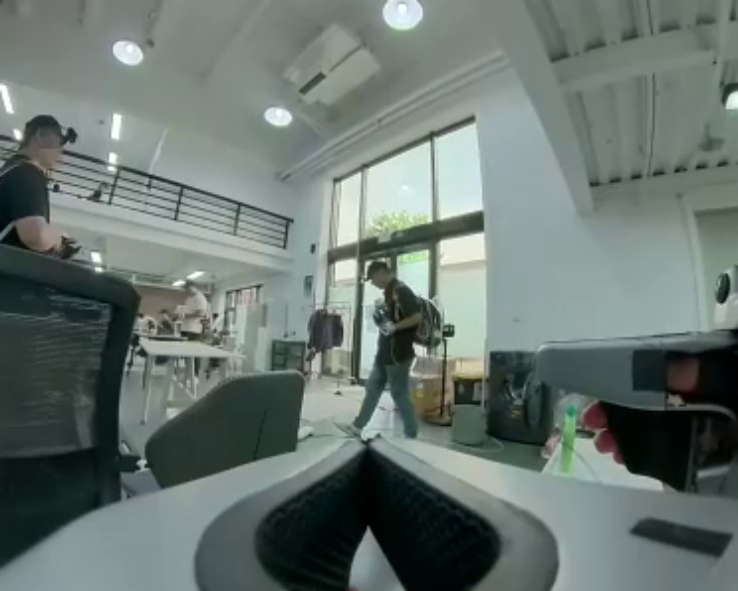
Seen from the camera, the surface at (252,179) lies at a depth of 5.2 metres.
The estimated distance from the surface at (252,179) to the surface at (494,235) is 4.3 metres.
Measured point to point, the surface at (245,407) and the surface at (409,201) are 4.4 metres apart.
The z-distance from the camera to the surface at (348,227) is 5.3 metres.
